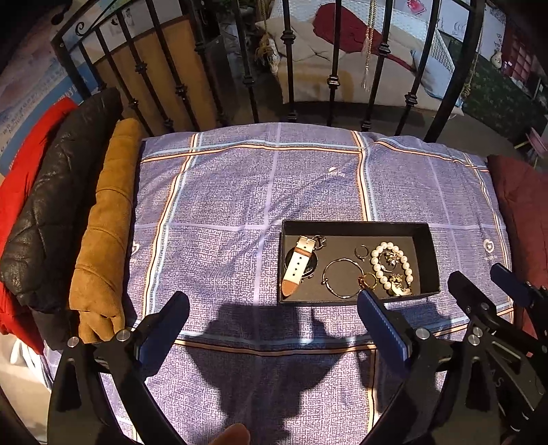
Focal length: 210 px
As far as I can tell, point 446,198 is 28.0 centimetres from the camera.
In the depth comparison of point 394,117 and point 187,176, the closer one is point 187,176.
Along the camera's viewing axis, point 387,212 is 28.5 centimetres out.
Comparing point 214,223 and point 314,371, the smaller distance from the camera belongs to point 314,371.
The camera sees point 311,217 at a depth of 28.8 centimetres.
